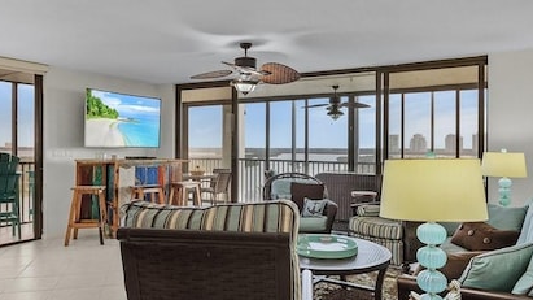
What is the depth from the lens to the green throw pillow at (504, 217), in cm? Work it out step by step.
Edge pixels: (488, 216), (524, 218)
Actual span across the view ≈ 28.1 cm
Apparent span = √((524 − 488)² + (218 − 216)²) = 36 px
Focal length ≈ 450 px
Depth = focal length × actual span ÷ apparent span = 450 × 28.1 ÷ 36 = 351.2 cm
